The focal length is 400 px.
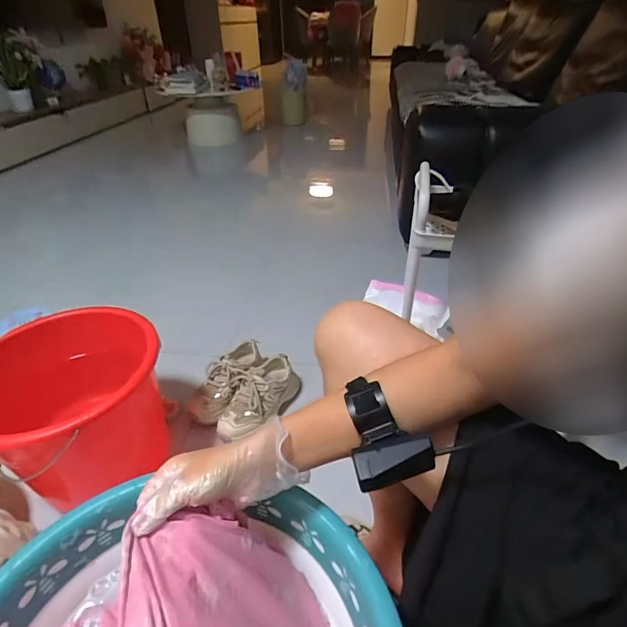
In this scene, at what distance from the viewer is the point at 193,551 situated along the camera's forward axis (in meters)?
0.32

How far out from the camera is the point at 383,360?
1.395ft

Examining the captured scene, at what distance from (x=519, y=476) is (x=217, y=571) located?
289 mm

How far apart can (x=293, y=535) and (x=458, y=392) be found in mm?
236

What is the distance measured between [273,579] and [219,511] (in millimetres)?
84

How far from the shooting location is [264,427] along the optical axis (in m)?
0.36

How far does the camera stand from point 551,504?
0.37 meters

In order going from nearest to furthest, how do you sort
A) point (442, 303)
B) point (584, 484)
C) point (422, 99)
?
point (584, 484) < point (442, 303) < point (422, 99)

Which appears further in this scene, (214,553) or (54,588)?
(54,588)

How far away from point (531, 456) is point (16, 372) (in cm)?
88.0

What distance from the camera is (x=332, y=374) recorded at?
18.07 inches

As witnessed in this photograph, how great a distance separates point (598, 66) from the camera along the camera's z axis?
1688 mm

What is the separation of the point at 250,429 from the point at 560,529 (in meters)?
0.64

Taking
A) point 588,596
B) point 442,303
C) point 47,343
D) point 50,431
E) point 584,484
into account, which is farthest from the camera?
point 47,343

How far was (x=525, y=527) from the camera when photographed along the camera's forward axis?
370 mm

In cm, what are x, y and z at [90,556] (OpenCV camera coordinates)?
(-22.7, 24.7, 40.6)

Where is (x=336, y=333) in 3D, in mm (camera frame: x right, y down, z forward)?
(26, 23, 456)

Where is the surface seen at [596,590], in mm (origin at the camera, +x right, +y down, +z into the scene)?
(214, 209, 301)

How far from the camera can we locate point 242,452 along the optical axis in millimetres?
351

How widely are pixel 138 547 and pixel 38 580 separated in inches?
5.40

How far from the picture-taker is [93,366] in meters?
0.87

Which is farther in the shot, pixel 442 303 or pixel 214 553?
pixel 442 303
